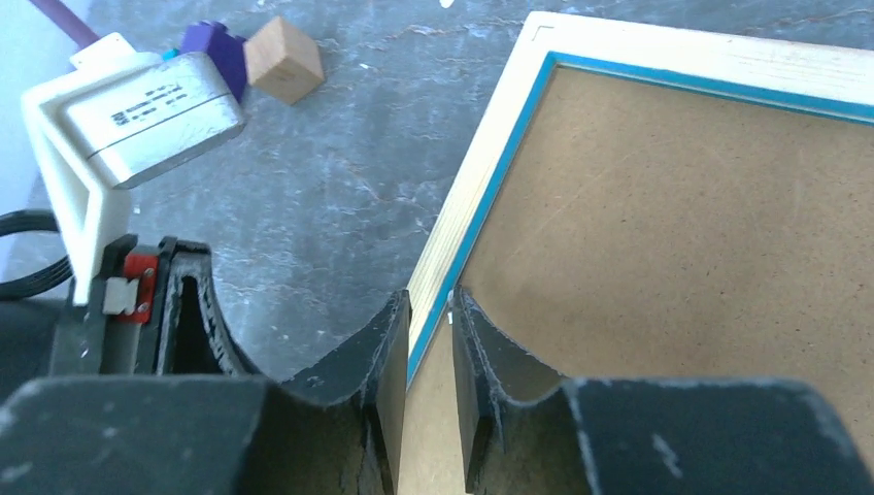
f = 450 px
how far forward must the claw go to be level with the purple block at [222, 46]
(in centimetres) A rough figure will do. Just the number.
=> 20
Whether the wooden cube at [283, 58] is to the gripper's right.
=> No
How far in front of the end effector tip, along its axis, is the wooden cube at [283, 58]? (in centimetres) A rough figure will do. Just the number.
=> 15
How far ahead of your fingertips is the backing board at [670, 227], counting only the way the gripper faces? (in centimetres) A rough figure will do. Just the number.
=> 2
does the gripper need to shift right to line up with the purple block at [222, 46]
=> No
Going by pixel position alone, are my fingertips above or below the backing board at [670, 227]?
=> Below
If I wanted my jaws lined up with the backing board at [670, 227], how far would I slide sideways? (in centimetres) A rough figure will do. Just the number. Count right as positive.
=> +8
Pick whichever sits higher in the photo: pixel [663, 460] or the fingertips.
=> The fingertips
